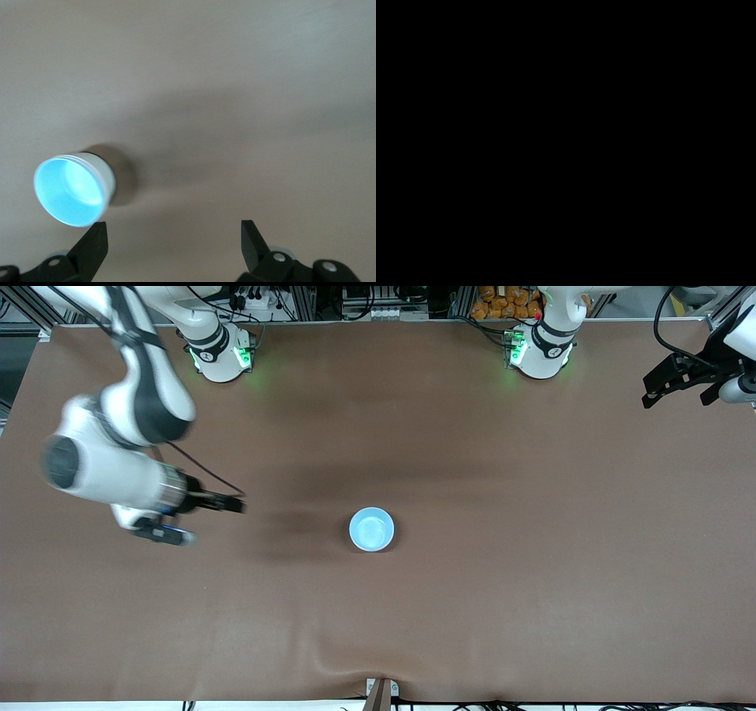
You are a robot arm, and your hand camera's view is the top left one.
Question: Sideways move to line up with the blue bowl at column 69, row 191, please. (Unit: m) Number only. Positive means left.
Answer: 0.195

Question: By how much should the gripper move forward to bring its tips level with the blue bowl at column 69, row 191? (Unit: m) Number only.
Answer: 0.223

